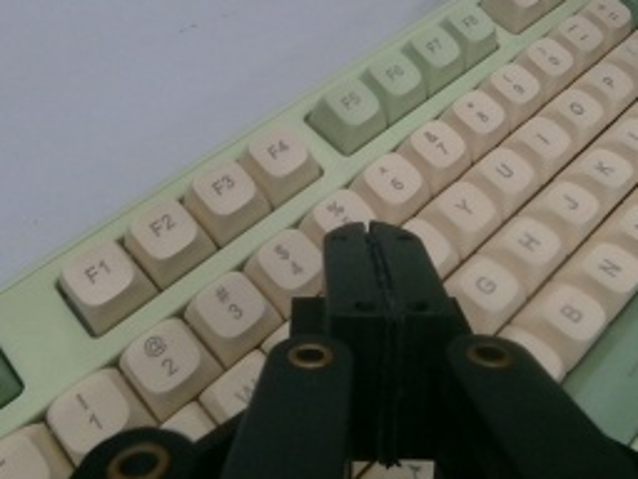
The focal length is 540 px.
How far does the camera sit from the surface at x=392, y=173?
Somewhere near 15.1 centimeters.
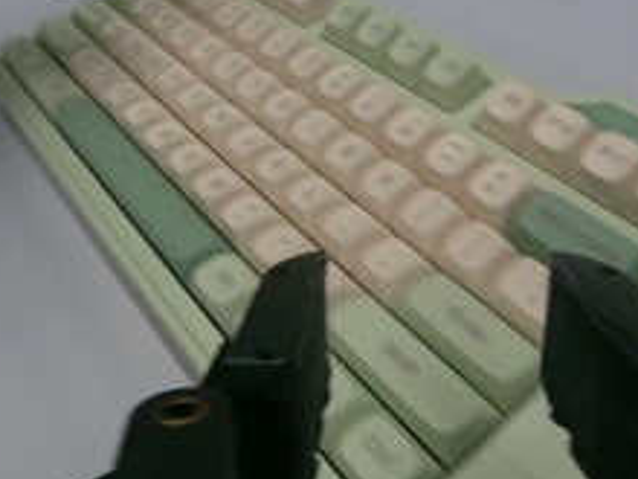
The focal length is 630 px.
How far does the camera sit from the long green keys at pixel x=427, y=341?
Somewhere near 15.9 centimeters.
